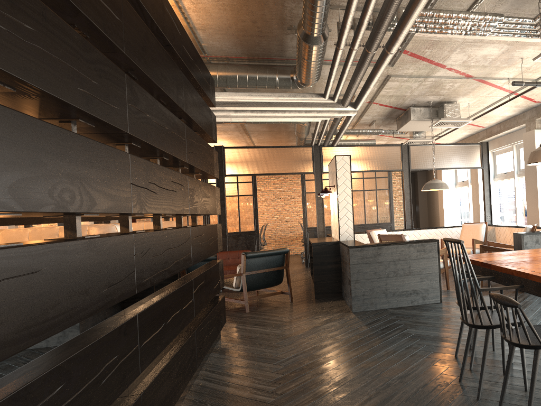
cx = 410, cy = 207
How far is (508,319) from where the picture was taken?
8.18ft

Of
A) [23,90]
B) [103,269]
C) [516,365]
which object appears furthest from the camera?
[516,365]

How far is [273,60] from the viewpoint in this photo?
17.1 feet

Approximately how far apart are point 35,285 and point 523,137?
28.3ft

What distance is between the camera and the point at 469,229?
8.81m

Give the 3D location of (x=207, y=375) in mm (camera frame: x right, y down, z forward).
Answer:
(-1621, 1348, 3536)

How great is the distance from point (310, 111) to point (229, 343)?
3.43 metres

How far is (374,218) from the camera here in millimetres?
10867

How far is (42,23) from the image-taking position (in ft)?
4.60

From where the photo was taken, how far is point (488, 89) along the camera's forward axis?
23.1ft

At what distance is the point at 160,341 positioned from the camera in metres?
2.45

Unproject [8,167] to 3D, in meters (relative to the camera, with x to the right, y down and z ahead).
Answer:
(-1.10, -0.11, 1.20)

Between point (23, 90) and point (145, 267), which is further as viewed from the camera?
point (145, 267)

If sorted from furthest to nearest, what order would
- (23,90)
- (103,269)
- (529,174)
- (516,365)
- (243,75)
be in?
(529,174) > (243,75) > (516,365) > (103,269) > (23,90)

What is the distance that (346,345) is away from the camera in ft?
13.5

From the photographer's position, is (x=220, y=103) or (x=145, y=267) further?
(x=220, y=103)

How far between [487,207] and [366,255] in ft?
18.3

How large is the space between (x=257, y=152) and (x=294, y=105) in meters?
3.69

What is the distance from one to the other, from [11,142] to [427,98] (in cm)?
660

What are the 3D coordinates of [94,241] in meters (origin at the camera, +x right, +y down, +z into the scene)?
(-1.22, 0.13, 1.70)

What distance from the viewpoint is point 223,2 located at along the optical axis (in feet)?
12.4

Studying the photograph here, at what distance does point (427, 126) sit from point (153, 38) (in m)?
6.35

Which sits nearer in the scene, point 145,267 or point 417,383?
point 145,267
